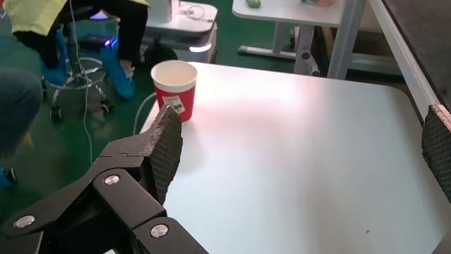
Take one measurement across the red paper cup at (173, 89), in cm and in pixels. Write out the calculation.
True size ≈ 7.8 cm
Opposite edges: (154, 87), (195, 93)
Size in the image = √((195 − 154)² + (93 − 87)²) = 41 px
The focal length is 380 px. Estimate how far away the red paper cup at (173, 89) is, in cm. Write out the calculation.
Depth = focal length × true size / size in the image = 380 × 7.8 / 41 = 72.3 cm
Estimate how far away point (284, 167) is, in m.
0.703
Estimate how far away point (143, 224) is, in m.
0.083
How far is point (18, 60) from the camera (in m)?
2.312
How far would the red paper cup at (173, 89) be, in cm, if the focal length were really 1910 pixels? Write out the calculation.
Depth = focal length × true size / size in the image = 1910 × 7.8 / 41 = 363.4 cm
